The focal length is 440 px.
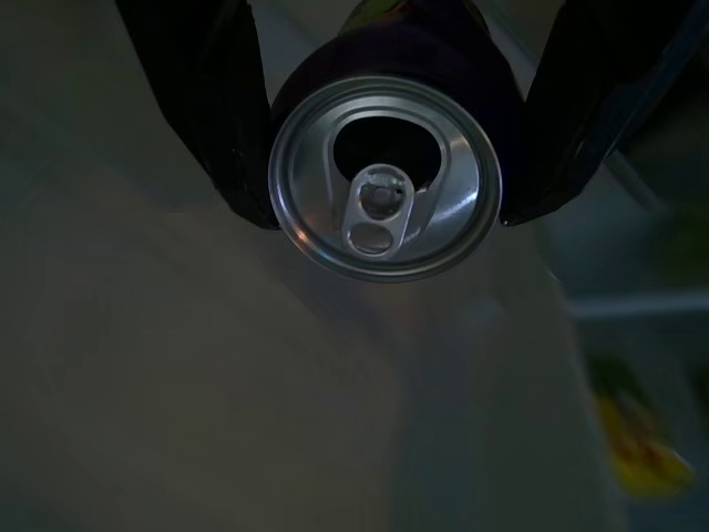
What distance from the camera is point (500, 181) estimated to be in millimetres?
86

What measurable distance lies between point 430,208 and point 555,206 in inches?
0.96

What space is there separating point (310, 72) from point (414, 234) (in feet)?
0.126

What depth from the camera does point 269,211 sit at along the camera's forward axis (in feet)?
0.306

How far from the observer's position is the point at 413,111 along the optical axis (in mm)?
79

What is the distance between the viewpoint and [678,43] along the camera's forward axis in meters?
0.060

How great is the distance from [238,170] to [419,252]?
42 mm

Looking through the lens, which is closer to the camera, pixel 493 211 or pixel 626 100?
pixel 626 100

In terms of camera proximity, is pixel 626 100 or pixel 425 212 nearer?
pixel 626 100

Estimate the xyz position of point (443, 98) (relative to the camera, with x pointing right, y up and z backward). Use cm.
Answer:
(1.6, 3.1, -7.7)

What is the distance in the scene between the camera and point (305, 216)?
0.314 ft

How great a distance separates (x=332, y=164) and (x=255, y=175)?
0.016 metres

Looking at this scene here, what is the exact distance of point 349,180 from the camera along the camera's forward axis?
8.9 centimetres

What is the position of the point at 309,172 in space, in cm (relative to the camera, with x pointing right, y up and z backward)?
(-0.9, 2.1, -9.0)

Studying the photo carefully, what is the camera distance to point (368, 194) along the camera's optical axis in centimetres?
8.7

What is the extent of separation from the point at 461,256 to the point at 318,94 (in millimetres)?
45

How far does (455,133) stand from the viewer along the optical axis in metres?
0.081

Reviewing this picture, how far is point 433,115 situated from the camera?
0.260 ft

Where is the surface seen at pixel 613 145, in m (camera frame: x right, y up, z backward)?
(0.043, 0.021, -0.072)

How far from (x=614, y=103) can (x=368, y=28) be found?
4.6cm
